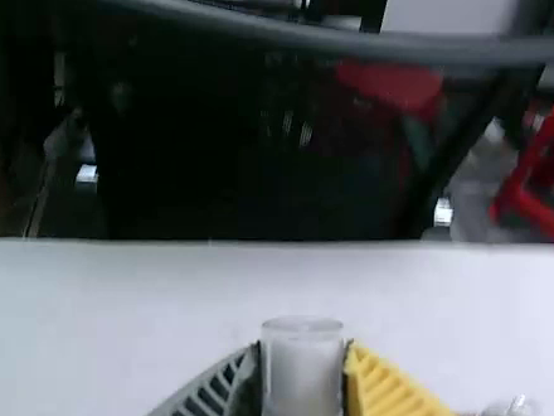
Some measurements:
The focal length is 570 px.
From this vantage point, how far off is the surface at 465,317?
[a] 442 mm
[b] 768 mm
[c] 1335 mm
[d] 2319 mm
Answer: [a]
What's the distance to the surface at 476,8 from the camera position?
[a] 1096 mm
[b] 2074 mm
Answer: [b]
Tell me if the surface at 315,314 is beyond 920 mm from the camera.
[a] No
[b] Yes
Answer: [a]
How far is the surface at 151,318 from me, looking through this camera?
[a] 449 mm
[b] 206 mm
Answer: [a]
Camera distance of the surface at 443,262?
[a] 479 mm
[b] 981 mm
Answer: [a]
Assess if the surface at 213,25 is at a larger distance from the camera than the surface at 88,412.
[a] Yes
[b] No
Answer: [a]
